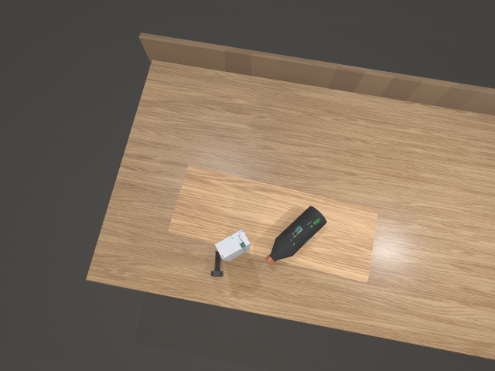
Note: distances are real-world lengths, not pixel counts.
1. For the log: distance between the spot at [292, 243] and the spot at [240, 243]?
Approx. 9.3 inches.
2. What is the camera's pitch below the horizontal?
Approx. 75 degrees.
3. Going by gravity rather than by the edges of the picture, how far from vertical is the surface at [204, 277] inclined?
Approx. 90 degrees.
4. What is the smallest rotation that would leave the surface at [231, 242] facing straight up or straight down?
Approx. 0 degrees.
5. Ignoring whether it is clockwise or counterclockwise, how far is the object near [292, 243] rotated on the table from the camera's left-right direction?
Approx. 43 degrees.
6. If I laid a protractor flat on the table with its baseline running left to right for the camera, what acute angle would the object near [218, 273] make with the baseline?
Approx. 89 degrees.
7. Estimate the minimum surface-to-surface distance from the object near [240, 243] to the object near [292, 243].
Approx. 2.0 inches.
